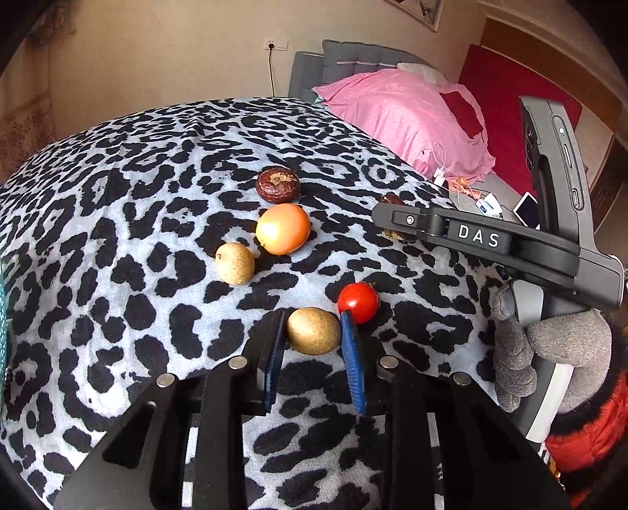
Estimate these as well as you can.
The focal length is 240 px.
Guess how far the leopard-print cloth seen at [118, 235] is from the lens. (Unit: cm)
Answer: About 15.8 centimeters.
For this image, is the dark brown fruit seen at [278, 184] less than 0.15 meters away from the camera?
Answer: No
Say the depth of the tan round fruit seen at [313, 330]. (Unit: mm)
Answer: About 108 millimeters.
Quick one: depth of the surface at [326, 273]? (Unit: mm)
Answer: That's 183 millimeters.
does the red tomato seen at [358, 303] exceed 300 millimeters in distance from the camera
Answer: No
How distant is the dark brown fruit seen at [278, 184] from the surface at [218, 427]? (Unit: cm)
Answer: It comes to 19.7 centimeters.
